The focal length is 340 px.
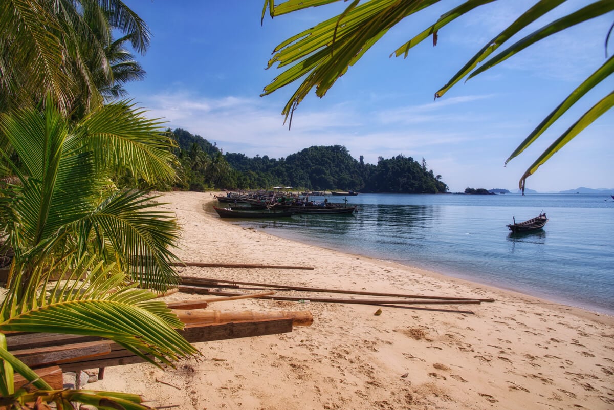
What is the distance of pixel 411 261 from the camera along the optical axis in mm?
14586

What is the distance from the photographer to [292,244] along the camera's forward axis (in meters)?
15.9

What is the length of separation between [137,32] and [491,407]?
12274 millimetres

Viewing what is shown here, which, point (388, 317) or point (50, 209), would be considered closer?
point (50, 209)

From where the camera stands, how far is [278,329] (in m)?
3.66

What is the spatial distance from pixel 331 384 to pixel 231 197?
155 feet

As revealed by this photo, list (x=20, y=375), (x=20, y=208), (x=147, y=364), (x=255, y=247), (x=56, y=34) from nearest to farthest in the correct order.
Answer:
1. (x=20, y=375)
2. (x=20, y=208)
3. (x=147, y=364)
4. (x=56, y=34)
5. (x=255, y=247)

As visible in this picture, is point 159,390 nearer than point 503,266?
Yes

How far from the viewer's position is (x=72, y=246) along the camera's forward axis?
333 cm

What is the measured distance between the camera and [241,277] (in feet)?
25.7

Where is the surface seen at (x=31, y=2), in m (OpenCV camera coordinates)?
(-3.60, -2.64, 4.43)

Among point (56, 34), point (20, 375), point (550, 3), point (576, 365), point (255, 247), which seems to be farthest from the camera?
point (255, 247)

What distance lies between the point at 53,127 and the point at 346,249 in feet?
50.0

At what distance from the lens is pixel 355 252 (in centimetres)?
1659

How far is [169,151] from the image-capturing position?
3.89 metres

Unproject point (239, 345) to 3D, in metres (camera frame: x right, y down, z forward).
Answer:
(-0.87, 1.82, 4.41)

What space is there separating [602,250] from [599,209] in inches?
2613

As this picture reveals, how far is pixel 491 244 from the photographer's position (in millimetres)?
20547

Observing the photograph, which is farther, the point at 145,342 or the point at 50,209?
the point at 50,209

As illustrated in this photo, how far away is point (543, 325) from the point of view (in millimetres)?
6621

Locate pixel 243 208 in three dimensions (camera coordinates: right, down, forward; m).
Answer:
(-7.57, 0.43, 40.34)

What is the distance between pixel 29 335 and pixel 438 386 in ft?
13.1

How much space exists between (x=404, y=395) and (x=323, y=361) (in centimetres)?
101
